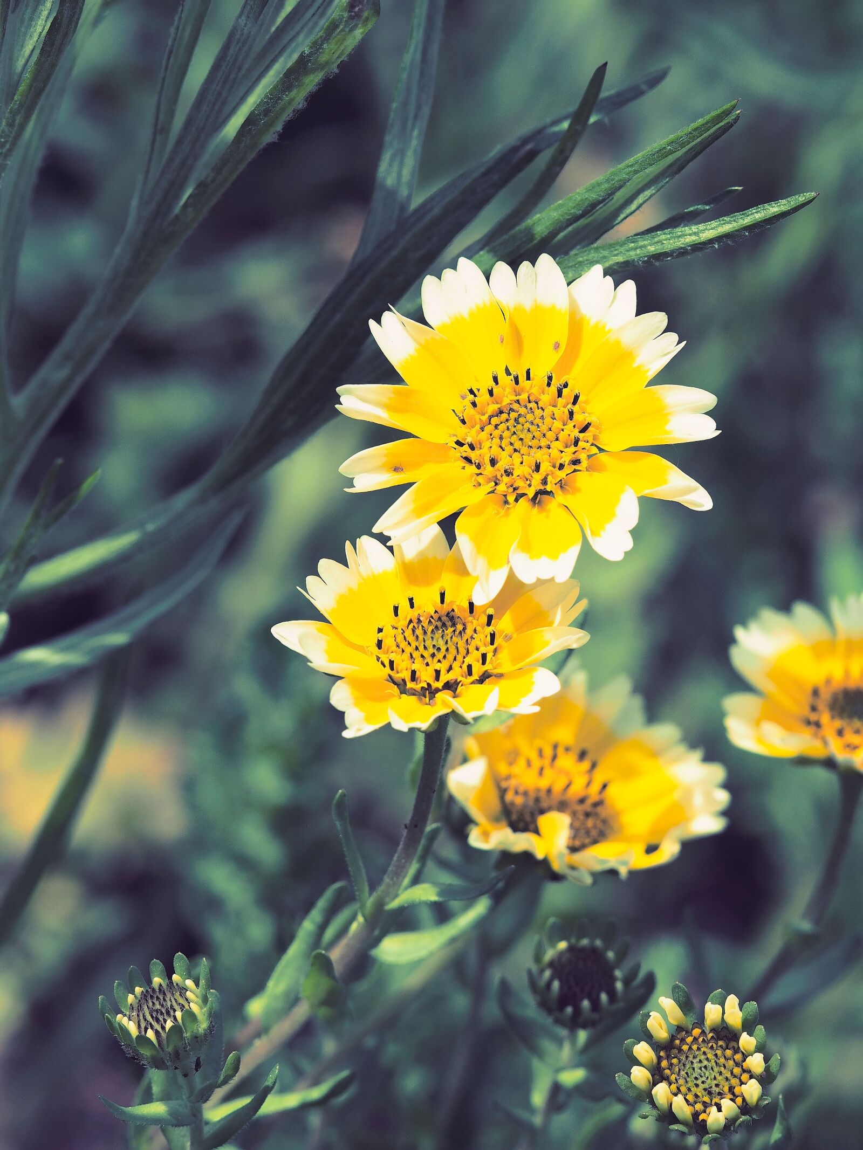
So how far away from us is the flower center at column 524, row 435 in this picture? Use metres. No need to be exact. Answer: Estimated at 0.22 m.
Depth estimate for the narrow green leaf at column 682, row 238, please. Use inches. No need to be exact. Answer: Somewhere near 8 in.
